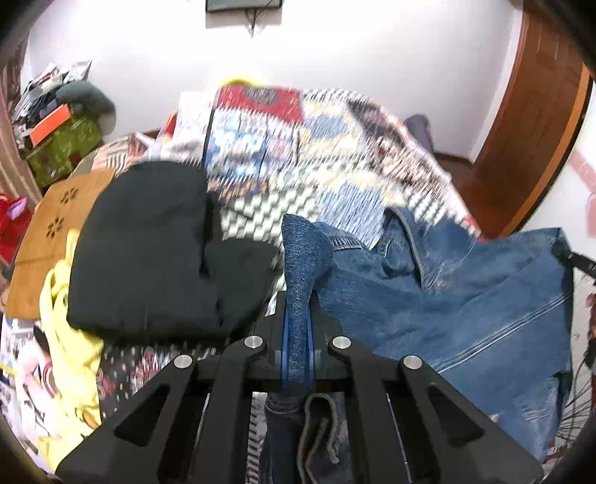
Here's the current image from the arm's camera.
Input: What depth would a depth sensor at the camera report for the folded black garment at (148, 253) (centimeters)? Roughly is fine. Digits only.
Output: 20
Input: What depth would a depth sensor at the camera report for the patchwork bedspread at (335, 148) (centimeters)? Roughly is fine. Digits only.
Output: 49
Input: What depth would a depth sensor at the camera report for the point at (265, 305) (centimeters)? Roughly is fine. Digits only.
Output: 23
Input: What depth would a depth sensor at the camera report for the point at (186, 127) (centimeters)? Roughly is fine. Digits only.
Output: 42
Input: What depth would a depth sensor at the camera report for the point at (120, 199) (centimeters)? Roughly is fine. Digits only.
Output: 23
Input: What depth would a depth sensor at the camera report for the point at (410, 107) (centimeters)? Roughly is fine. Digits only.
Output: 129
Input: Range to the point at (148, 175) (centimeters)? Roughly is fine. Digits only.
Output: 26
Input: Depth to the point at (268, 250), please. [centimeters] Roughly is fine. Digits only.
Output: 26
